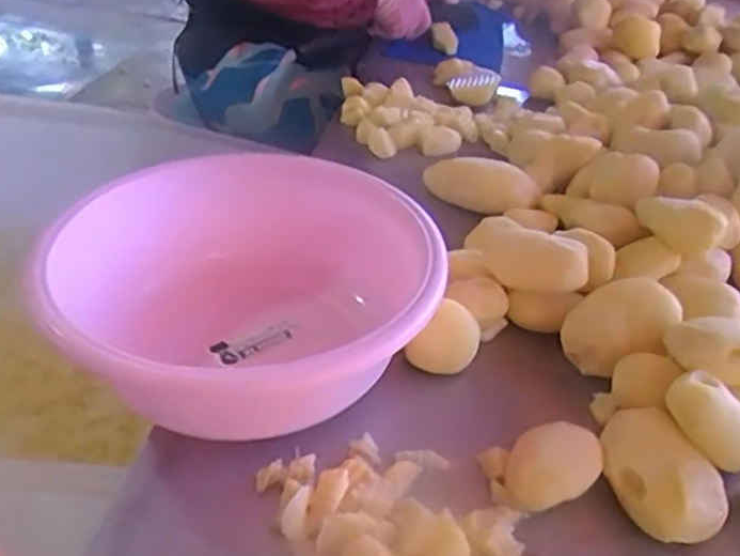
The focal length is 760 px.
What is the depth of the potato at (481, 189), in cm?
79.3
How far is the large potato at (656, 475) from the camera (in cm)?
50.4
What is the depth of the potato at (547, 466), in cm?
50.8
